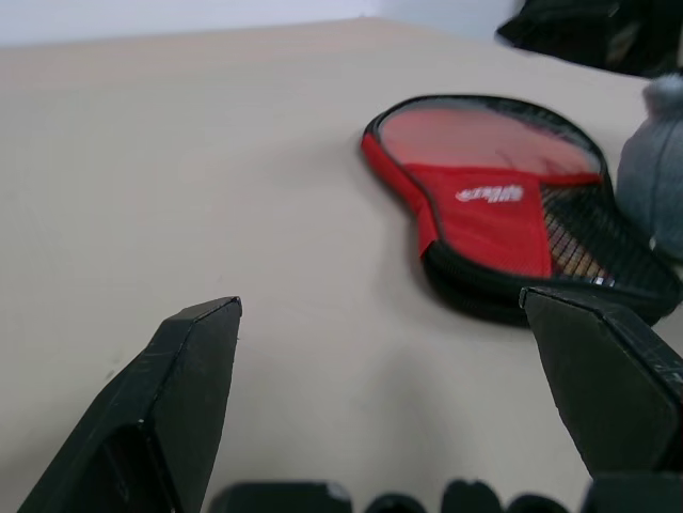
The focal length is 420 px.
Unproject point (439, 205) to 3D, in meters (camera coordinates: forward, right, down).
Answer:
(0.218, 0.051, -0.027)

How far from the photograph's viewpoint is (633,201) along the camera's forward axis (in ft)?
0.73

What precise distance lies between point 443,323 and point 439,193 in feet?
0.26

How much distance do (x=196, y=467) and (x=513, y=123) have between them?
330 mm

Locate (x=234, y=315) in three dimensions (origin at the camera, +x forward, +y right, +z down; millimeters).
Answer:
(100, -25, 14)

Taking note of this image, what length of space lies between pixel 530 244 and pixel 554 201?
0.05 metres

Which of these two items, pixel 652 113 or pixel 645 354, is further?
pixel 652 113

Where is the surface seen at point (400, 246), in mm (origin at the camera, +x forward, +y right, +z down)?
(221, 31, -6)

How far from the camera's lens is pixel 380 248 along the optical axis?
0.22 m

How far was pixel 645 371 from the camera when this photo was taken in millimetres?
63

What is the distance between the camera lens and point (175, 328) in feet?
0.24

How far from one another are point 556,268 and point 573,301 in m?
0.12

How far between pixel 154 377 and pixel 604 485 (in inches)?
2.39

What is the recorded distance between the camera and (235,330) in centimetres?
10.0

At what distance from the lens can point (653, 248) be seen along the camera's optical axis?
21.3 cm

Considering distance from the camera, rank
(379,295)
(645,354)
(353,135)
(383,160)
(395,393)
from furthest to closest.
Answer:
(353,135) → (383,160) → (379,295) → (395,393) → (645,354)

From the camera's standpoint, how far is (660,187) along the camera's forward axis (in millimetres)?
207

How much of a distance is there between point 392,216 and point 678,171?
0.461ft

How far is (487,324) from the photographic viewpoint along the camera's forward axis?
7.14 inches

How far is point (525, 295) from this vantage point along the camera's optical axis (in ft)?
0.35

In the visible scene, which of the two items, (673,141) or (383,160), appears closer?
(673,141)

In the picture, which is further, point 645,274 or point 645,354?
point 645,274

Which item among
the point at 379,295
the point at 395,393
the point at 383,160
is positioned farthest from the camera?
the point at 383,160
